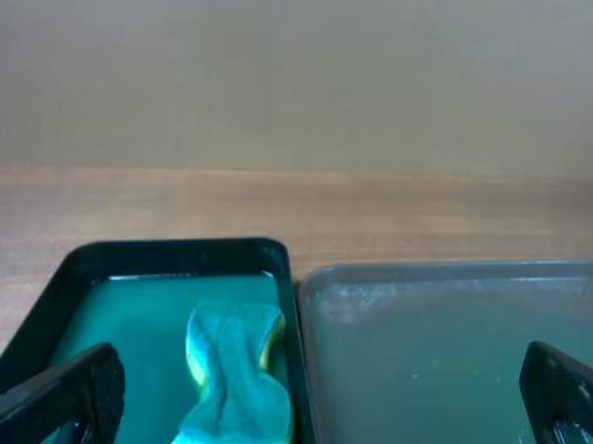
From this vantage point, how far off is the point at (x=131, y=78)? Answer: Approximately 52.6 centimeters
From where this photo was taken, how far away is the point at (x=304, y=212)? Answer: Approximately 50.8 centimeters
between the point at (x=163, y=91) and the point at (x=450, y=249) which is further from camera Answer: The point at (x=163, y=91)
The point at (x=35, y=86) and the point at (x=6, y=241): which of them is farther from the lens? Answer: The point at (x=35, y=86)
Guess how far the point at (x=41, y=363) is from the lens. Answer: Approximately 28.8 centimeters
